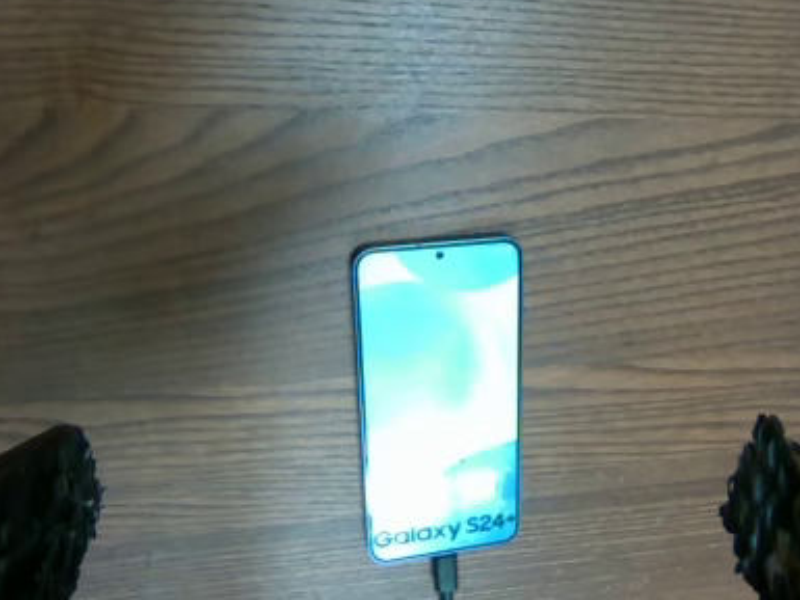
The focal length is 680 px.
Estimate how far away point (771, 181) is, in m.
0.330
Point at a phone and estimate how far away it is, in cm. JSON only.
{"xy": [435, 287], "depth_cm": 29.4}
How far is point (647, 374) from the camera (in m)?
0.340
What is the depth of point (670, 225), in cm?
32.3
